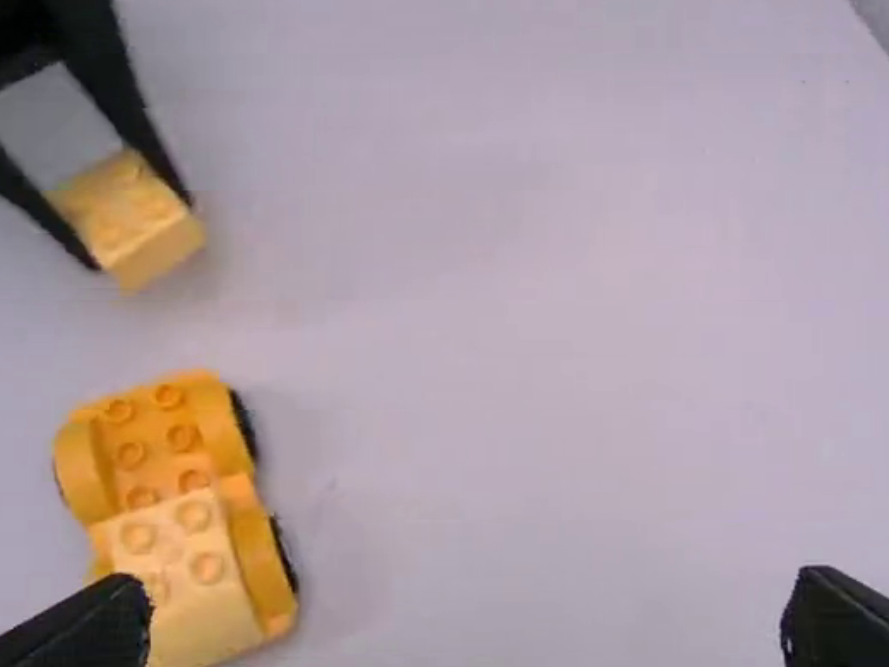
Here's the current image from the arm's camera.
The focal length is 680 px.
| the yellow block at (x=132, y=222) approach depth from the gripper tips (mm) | 147 |
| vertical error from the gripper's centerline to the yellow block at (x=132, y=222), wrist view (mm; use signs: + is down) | -19 |
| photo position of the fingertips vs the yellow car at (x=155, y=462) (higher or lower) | lower |
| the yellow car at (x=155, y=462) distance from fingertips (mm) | 162 |
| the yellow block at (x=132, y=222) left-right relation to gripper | left |
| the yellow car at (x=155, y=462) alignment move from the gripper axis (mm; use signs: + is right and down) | [-104, 52] |
